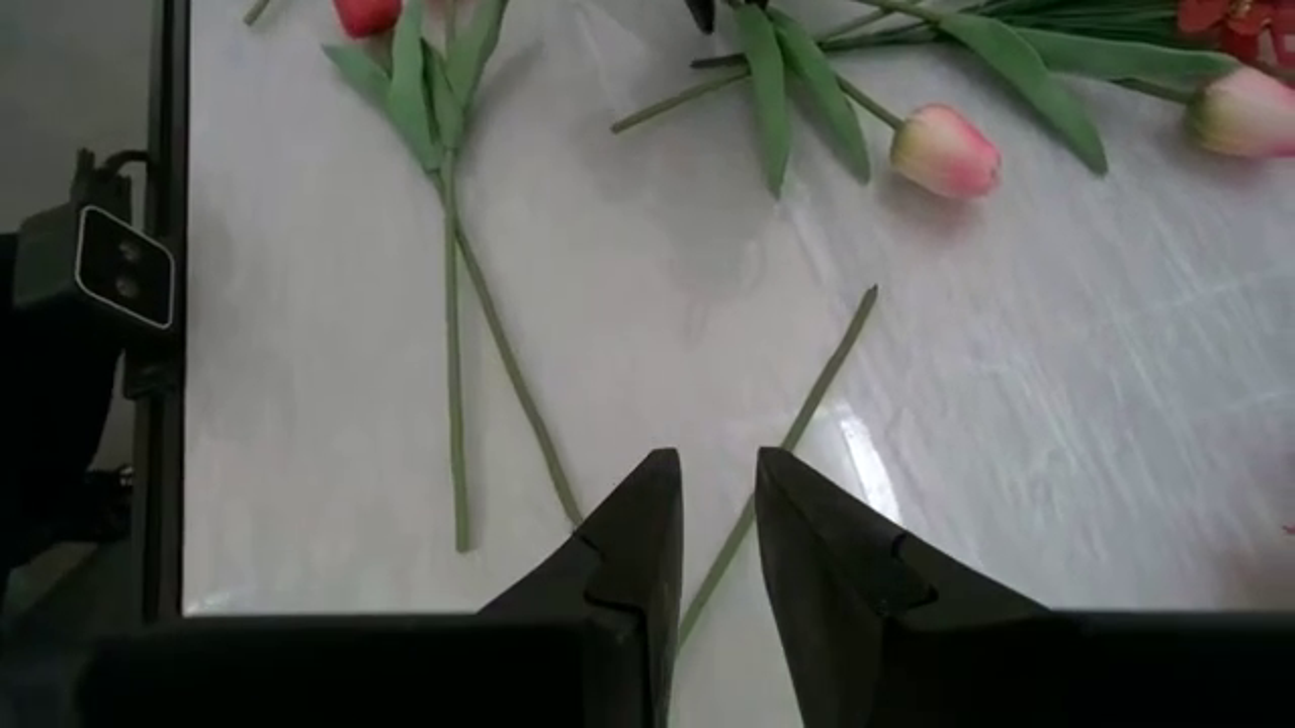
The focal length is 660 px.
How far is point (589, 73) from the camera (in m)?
0.33
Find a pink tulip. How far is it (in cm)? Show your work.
Position in the image: (945, 158)
Edge pixels: (905, 121), (985, 192)
Size in the image = √((985 − 905)² + (192 − 121)²) = 107 px
Physical size ≈ 4.4 cm
Distance from the camera = focal length × physical size ÷ size in the image = 660 × 4.4 ÷ 107 = 27.1 cm
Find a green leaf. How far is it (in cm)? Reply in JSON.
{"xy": [982, 33], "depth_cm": 29.9}
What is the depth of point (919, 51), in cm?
31.8
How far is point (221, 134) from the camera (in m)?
0.34
